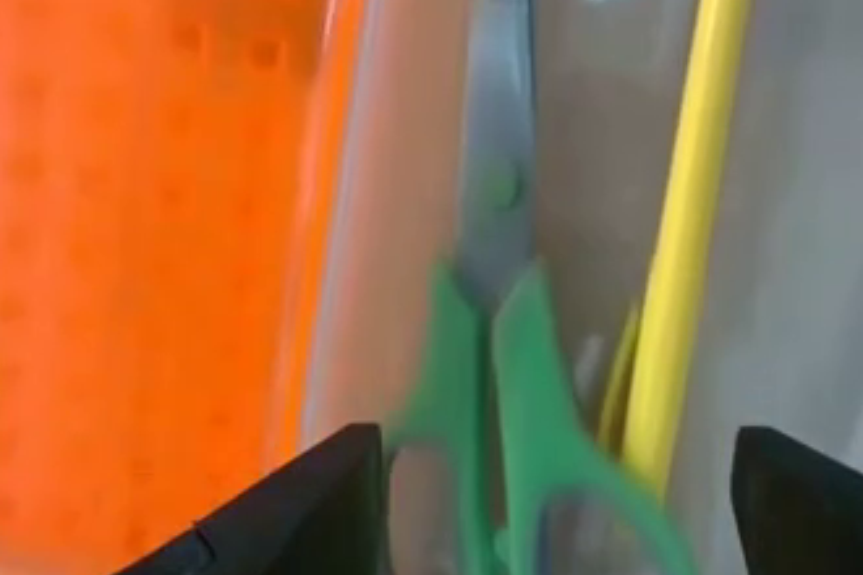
Input: Ranking the objects by how close they appear to the image's bottom edge, closest first, does the yellow pen at (691,158) rank above the green-handled scissors at (542,427)?
Options: yes | no
Output: no
Input: Suppose the green-handled scissors at (542,427) is to be moved into the orange lid at (45,213)'s column of the photo. Is the needed shift toward the left?
Options: yes | no
Output: yes
Input: If the robot grabbed the orange lid at (45,213) when it meant to grab the yellow pen at (691,158), did it err to the right or left?
Options: left | right
Output: left
Input: The arm sets a ruler down so it separates the yellow pen at (691,158) from the green-handled scissors at (542,427). Which side of the ruler is the green-handled scissors at (542,427) on in the image, left or right?
Options: left | right
Output: left
